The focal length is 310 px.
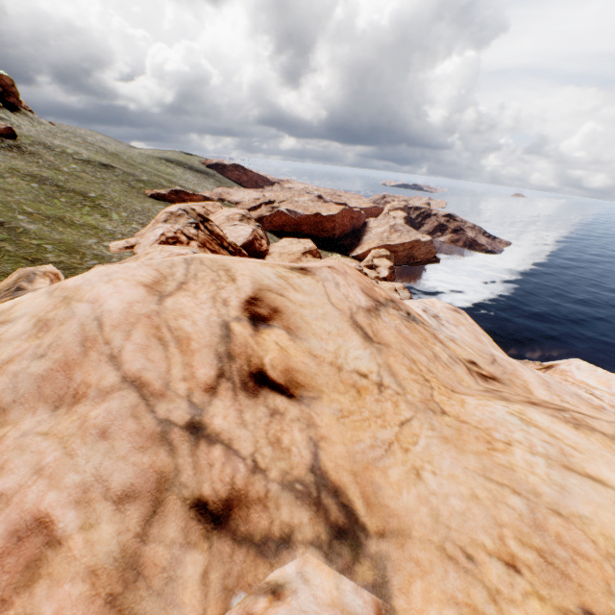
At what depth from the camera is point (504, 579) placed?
318cm

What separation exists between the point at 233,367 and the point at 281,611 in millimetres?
2836

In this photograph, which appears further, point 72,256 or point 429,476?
point 72,256

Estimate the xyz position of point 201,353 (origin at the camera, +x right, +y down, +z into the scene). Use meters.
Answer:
(-1.59, 0.68, 4.61)

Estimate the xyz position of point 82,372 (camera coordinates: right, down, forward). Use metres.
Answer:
(-2.81, 0.81, 3.83)

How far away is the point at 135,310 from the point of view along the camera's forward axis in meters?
4.72

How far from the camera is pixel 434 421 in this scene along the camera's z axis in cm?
530

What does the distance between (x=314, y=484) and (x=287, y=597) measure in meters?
1.09

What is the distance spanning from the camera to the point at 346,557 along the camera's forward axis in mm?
2926

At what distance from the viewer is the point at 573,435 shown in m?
5.79

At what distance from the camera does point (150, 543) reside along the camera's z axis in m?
2.70

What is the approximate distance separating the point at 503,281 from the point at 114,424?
307 feet

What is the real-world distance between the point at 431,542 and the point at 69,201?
196 ft

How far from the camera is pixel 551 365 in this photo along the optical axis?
16.9 metres

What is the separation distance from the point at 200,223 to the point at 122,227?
11.9m

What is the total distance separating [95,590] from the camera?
2.42 m

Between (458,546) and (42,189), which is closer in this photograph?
(458,546)

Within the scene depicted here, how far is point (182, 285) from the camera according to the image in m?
5.59

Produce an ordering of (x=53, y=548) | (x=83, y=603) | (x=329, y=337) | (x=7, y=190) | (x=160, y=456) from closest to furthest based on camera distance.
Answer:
(x=83, y=603), (x=53, y=548), (x=160, y=456), (x=329, y=337), (x=7, y=190)

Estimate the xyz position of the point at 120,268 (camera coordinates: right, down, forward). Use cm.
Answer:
(-323, -67, 531)

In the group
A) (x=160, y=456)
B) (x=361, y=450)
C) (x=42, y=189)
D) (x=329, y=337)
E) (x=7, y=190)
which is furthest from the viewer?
(x=42, y=189)

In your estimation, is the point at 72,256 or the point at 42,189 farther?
the point at 42,189

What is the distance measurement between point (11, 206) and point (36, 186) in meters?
12.7
